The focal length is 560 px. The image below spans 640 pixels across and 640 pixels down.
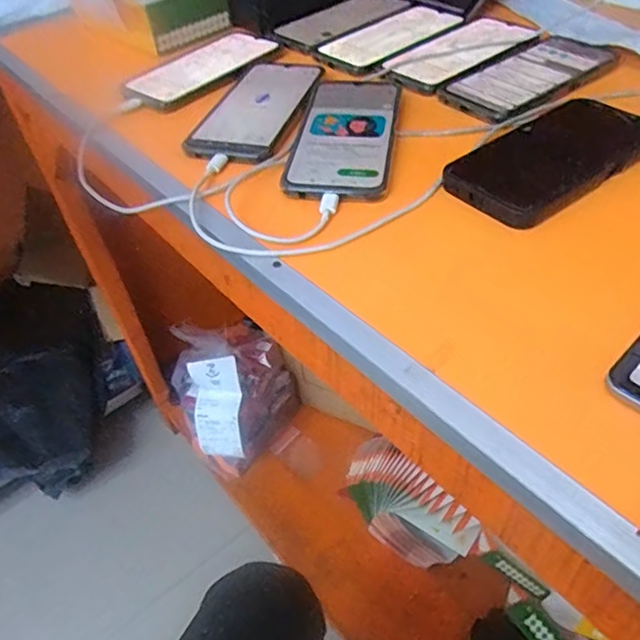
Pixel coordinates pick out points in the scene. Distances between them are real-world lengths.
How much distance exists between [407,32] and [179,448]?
3.216 ft

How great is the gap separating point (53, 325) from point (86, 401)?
0.187 meters

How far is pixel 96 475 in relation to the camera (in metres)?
1.218

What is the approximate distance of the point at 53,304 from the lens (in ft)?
4.098

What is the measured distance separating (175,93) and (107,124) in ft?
0.225

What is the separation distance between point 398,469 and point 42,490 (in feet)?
2.539

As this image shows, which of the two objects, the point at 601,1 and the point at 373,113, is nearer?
the point at 373,113

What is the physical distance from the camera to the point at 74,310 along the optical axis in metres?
1.272

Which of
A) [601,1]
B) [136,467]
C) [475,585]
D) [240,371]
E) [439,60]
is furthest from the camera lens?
[136,467]

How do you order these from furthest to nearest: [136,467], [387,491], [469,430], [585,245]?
[136,467], [387,491], [585,245], [469,430]

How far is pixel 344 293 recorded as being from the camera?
345mm

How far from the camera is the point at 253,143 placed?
0.462 m

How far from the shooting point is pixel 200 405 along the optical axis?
95.7cm

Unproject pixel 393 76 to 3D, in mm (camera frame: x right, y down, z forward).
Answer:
(70, -232, 537)

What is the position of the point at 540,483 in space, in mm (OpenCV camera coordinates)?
(99, 74, 254)

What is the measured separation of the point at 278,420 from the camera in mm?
1085

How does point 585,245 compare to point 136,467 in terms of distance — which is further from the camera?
point 136,467

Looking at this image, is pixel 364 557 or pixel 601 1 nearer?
pixel 601 1

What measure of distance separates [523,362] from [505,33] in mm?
416

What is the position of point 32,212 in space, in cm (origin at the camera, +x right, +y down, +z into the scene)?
(-67.1, -25.0, 131.8)

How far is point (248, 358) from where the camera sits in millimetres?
1011

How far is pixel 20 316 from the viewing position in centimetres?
123.5

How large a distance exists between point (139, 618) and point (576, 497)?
1.012 meters
